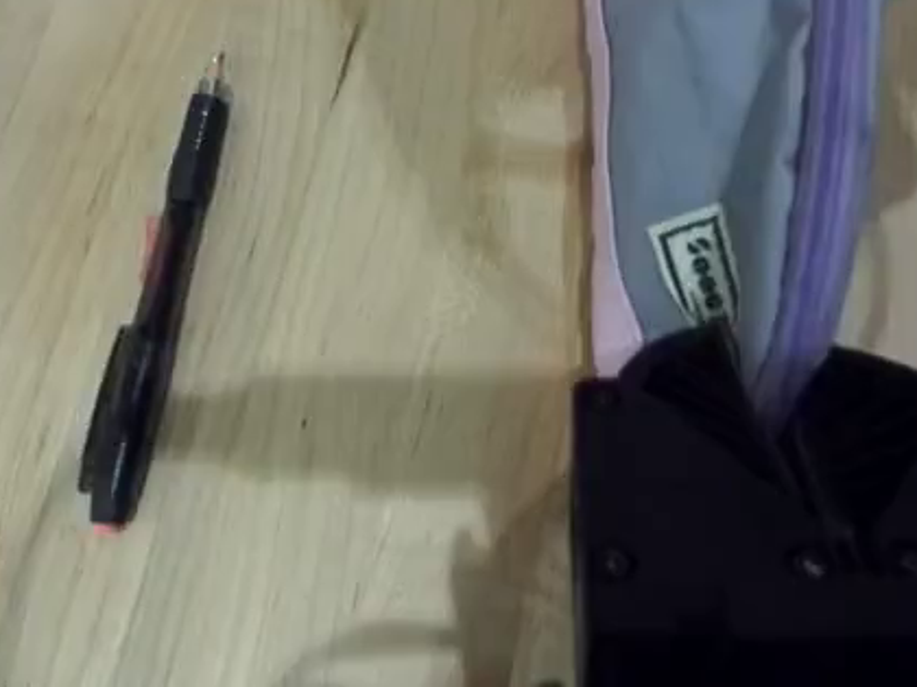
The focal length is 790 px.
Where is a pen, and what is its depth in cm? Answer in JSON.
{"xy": [132, 395], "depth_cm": 22.2}
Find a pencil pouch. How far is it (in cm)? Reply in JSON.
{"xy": [719, 99], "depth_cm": 19.3}
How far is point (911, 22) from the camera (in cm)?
29.4
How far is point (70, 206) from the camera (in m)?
0.239
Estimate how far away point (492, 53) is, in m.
0.269
